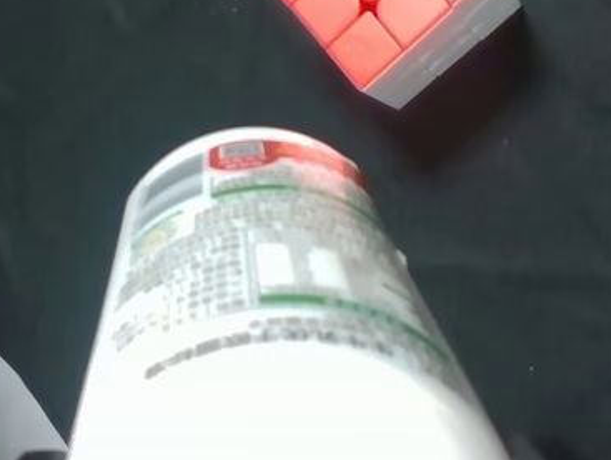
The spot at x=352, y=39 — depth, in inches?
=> about 12.6 inches
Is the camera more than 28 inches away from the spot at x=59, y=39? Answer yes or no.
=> no
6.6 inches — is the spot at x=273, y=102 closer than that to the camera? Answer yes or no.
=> no
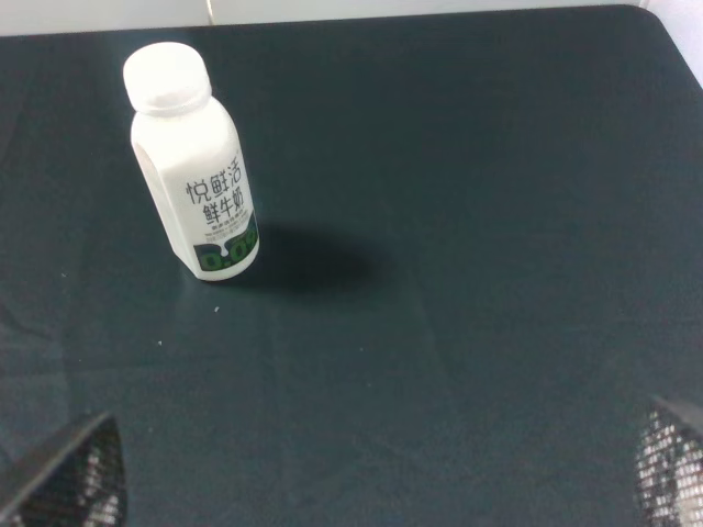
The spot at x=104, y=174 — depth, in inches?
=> about 20.4 inches
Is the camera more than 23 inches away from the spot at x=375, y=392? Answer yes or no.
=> no
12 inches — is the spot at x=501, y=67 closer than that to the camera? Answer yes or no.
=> no
